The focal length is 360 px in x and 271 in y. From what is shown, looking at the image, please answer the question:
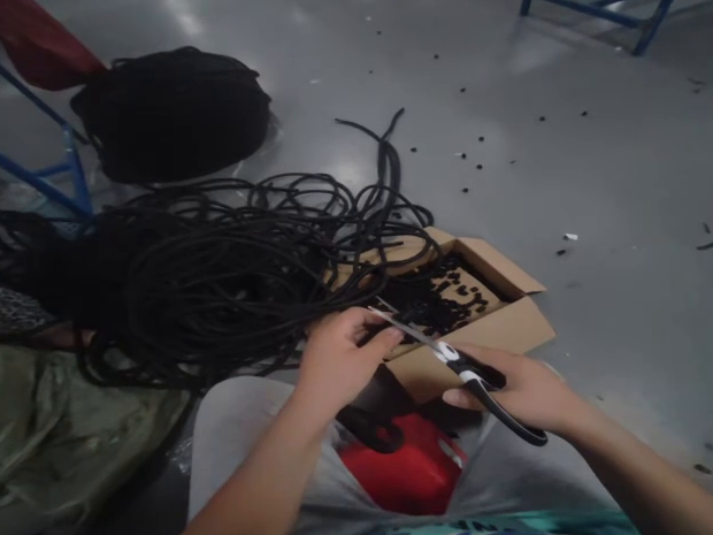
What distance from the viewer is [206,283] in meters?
0.99

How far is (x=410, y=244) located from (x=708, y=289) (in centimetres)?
90.5

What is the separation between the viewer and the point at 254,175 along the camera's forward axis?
1565 millimetres

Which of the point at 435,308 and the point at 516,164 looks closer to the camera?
the point at 435,308

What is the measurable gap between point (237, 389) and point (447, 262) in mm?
802

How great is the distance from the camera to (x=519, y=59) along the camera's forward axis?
1873 mm

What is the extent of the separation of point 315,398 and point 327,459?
0.23 meters

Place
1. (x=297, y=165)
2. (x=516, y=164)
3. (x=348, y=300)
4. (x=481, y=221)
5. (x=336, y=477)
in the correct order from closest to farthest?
1. (x=336, y=477)
2. (x=348, y=300)
3. (x=481, y=221)
4. (x=516, y=164)
5. (x=297, y=165)

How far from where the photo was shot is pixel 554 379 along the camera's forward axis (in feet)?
0.88

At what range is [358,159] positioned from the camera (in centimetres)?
152.8

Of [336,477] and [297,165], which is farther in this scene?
[297,165]

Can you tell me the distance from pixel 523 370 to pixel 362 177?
1.31 m

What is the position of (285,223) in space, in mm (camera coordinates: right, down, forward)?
(-242, -200, 1326)

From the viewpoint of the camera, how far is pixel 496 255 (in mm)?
1028

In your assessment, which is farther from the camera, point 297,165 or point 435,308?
point 297,165

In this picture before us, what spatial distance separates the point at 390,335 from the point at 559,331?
89.4 centimetres

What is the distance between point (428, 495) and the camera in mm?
399

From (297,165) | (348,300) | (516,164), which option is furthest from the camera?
(297,165)

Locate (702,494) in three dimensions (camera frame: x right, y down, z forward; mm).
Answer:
(228, 197, 207)

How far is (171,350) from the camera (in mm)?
996

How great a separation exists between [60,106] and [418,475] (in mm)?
2167

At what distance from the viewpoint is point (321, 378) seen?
0.26 metres

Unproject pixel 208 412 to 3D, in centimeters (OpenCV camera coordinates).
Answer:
(-17.3, 22.5, 43.4)
